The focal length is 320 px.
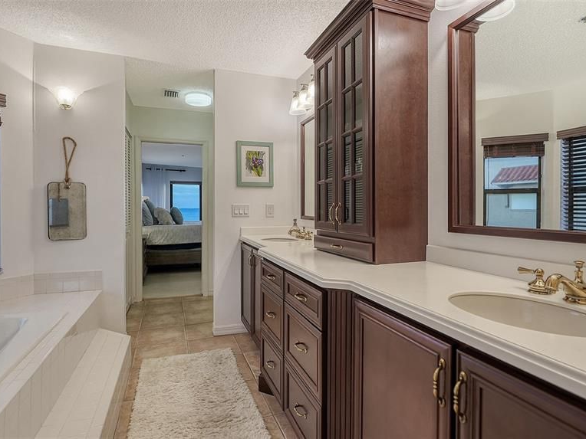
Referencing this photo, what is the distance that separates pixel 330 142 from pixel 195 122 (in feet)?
9.28

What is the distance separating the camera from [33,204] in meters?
2.57

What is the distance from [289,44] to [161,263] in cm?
430

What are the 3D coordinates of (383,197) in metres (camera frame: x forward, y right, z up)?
(1.55, 0.43, 0.11)

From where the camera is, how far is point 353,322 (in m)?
1.19

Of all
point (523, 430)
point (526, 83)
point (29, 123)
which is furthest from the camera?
point (29, 123)

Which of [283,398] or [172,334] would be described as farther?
[172,334]

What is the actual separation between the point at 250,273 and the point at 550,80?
6.87 feet

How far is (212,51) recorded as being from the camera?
2.73 meters

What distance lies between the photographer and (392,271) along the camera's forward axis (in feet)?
4.50

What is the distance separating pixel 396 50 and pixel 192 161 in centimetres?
762

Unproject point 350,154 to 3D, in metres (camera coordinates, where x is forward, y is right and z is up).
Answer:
(1.70, 0.30, 0.34)

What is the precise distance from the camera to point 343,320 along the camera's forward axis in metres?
1.23

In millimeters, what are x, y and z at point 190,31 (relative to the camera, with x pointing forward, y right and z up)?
(2421, -771, 1410)

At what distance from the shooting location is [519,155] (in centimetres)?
125

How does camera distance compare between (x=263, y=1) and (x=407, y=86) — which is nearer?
(x=407, y=86)

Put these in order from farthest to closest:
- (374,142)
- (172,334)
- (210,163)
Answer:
(210,163) > (172,334) > (374,142)

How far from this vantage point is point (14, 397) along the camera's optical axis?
45.4 inches

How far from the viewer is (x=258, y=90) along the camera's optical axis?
125 inches

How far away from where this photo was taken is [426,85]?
1659mm

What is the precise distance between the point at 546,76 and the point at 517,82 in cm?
11

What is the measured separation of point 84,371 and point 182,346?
0.91 metres

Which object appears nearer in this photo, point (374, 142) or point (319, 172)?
point (374, 142)
